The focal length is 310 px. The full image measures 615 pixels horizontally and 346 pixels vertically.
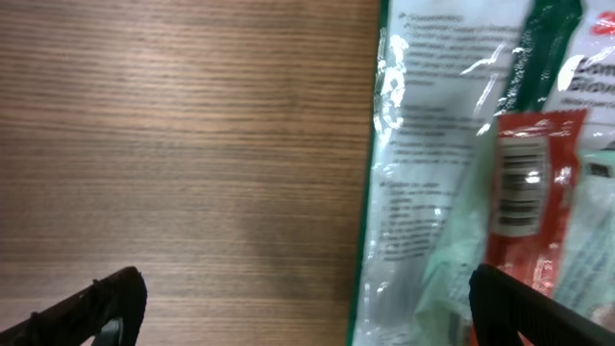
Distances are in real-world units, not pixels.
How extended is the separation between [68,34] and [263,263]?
0.133 meters

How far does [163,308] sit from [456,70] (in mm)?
181

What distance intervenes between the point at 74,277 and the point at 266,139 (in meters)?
0.124

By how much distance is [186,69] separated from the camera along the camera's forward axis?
0.437ft

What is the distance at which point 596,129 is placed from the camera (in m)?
0.128

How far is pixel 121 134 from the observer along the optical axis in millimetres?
140

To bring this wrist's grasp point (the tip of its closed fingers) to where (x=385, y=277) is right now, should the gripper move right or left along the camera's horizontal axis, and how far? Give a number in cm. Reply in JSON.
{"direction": "right", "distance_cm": 3.6}

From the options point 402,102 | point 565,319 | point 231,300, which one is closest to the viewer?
point 565,319

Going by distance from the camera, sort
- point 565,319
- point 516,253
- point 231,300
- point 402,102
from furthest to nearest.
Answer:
point 231,300 → point 402,102 → point 516,253 → point 565,319

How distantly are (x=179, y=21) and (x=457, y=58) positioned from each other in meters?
0.113

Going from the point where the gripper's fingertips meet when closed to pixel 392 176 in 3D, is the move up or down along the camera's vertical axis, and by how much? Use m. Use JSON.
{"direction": "up", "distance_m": 0.033}

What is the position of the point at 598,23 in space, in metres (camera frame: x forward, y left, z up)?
(0.115, -0.108, 0.056)

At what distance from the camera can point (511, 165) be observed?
95 mm

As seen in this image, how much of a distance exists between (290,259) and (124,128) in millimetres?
99

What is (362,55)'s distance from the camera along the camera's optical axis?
13.2 centimetres

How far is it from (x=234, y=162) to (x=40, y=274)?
11.9 cm

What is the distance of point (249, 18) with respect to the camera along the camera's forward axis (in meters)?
0.128

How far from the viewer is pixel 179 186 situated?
0.147 metres

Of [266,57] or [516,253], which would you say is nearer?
[516,253]

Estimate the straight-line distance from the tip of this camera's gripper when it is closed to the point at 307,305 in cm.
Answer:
7.8

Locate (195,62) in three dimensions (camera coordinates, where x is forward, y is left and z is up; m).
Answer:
(0.132, 0.048, 0.047)

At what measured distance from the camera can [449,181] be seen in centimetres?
13.6

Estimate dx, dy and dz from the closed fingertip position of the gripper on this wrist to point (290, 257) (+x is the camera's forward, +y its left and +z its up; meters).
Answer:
(0.062, 0.008, -0.008)

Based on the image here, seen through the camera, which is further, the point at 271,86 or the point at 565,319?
the point at 271,86

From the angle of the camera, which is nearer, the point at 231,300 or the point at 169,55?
the point at 169,55

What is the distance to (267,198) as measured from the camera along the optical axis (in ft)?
0.488

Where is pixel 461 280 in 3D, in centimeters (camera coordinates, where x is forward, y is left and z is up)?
(12.6, -6.3, -4.3)
